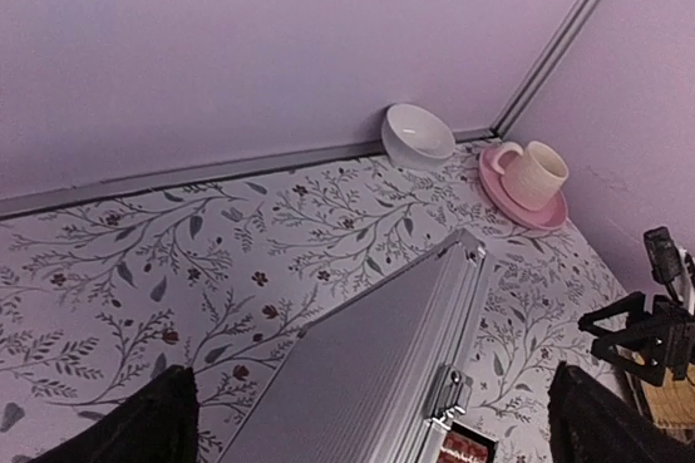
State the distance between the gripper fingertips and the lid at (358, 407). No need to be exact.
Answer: 4 inches
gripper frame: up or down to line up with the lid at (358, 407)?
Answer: down
